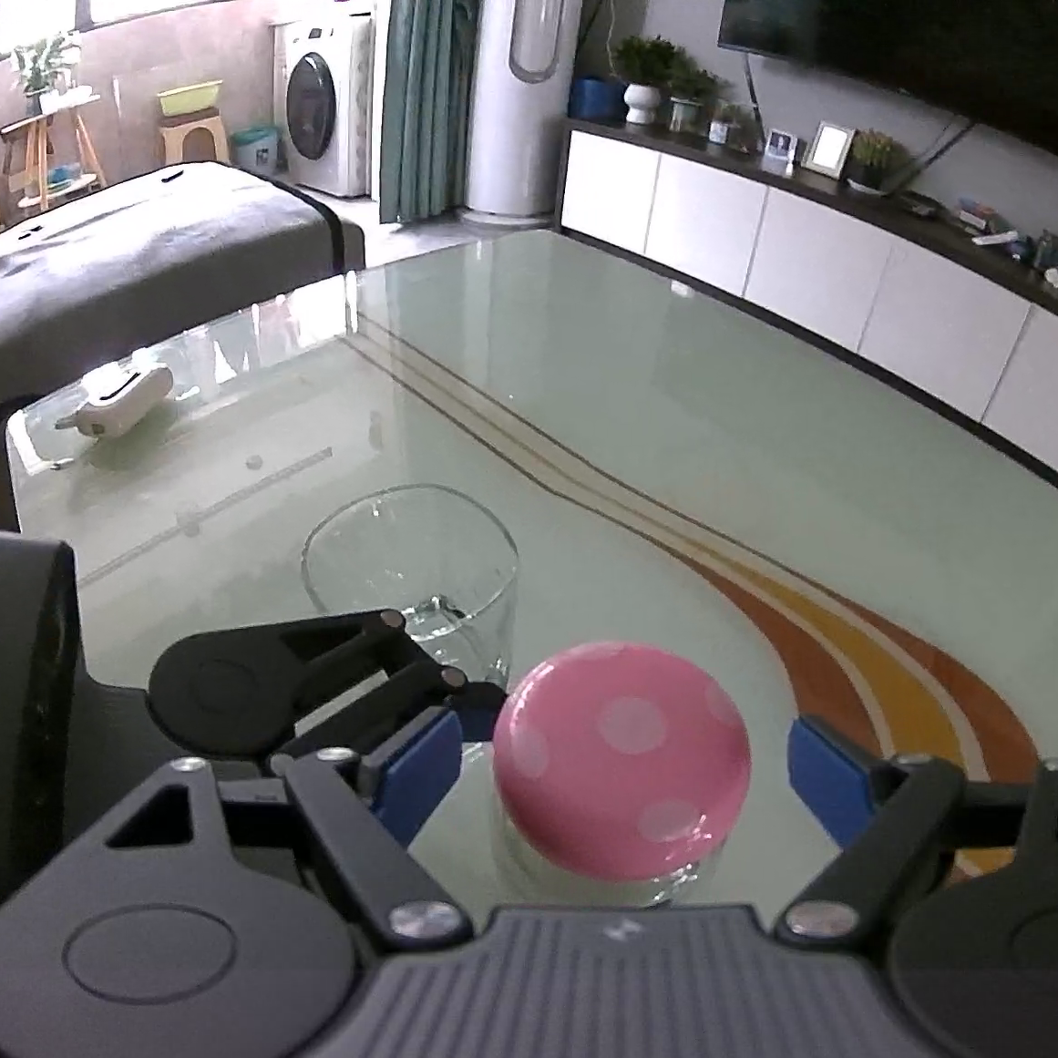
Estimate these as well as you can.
Could a parallel gripper set to 2.7 in close around the cap?
yes

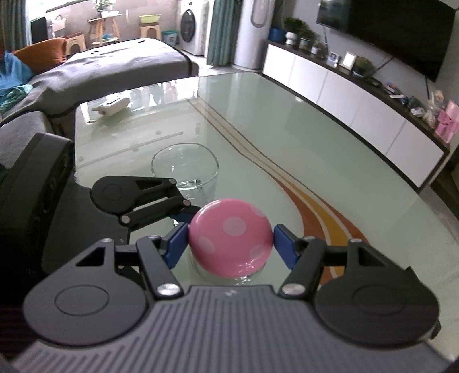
Could a parallel gripper set to 0.89 in close around the pink cap?
no

